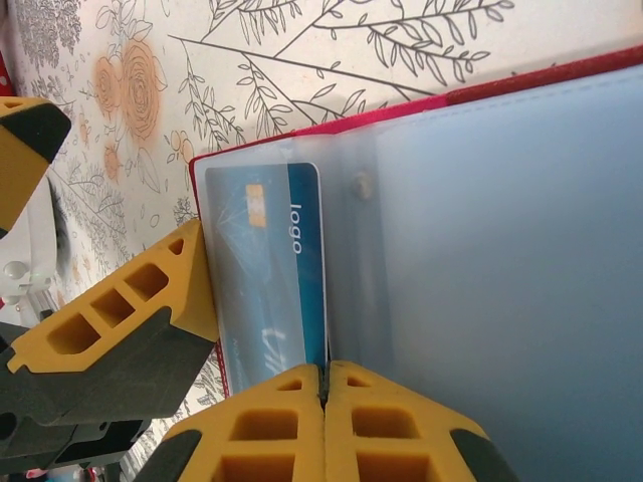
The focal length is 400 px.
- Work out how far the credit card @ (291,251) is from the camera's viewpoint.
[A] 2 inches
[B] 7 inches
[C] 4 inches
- C
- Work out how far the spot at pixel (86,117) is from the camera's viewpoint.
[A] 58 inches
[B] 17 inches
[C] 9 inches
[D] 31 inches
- C
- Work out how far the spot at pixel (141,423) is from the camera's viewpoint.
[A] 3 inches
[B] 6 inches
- B
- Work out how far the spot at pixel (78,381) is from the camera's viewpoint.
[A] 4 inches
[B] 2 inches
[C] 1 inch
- A
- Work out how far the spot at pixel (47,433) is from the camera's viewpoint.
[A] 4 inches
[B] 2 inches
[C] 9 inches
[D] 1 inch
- A
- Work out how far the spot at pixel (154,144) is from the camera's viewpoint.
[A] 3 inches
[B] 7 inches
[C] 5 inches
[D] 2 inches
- B
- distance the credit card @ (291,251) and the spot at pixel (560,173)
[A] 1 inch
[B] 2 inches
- B
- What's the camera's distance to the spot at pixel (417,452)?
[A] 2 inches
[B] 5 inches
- A
